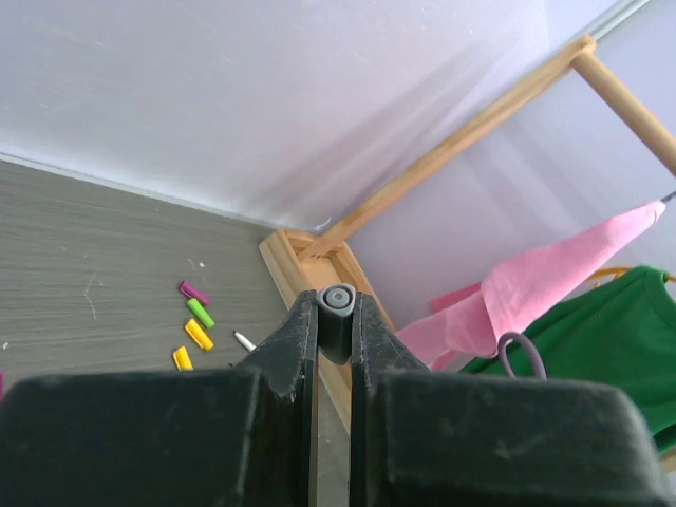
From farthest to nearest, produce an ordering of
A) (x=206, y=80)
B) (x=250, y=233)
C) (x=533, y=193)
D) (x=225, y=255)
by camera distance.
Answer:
(x=533, y=193) > (x=250, y=233) > (x=225, y=255) > (x=206, y=80)

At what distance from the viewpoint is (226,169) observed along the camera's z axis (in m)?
0.631

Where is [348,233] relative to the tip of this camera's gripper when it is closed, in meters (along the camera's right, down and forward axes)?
(0.020, -0.056, 0.613)

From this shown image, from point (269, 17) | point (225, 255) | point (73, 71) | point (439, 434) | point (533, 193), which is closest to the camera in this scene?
point (439, 434)

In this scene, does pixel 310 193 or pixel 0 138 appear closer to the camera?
pixel 0 138

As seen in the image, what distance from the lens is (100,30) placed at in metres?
0.385

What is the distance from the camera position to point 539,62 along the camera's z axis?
0.779 m

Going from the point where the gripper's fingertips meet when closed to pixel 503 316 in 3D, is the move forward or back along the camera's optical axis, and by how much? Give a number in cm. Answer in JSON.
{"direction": "forward", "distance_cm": 25.6}

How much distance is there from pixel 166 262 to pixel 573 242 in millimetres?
466

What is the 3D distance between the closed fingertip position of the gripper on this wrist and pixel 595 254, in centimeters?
35.2

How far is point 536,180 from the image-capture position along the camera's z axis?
78.5 centimetres

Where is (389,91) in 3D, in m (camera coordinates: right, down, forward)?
(0.080, -0.259, 0.650)

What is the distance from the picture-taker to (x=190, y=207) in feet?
2.058

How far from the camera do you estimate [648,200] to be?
69.0cm

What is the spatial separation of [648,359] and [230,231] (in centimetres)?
59.8

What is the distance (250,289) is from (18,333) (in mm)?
314

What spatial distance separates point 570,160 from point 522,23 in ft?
0.844

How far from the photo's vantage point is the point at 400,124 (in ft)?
2.433

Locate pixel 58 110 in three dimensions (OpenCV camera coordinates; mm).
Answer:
(-295, -153, 431)

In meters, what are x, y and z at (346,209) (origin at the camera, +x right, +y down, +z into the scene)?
(0.019, -0.102, 0.927)

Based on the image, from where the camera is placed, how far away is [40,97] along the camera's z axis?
1.352 feet

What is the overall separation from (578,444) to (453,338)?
44.8 cm

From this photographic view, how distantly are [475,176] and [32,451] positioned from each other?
34.81 inches

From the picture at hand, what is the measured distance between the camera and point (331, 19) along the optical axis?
490 millimetres

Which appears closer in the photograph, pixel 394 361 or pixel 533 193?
pixel 394 361

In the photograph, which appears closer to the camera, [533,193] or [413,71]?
[413,71]

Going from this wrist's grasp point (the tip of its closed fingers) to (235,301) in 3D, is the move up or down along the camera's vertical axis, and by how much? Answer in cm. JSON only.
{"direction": "down", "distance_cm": 4.8}
